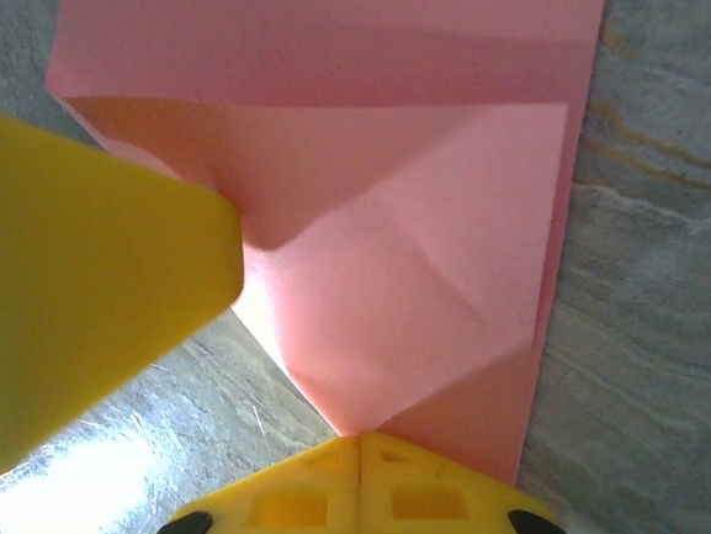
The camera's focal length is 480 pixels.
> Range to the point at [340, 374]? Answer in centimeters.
9.1
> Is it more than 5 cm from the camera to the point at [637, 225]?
Yep
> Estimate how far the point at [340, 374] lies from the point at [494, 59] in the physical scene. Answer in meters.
0.059
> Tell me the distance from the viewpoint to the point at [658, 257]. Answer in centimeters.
6.1
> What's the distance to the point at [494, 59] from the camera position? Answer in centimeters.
6.4
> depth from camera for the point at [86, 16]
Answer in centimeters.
10.7
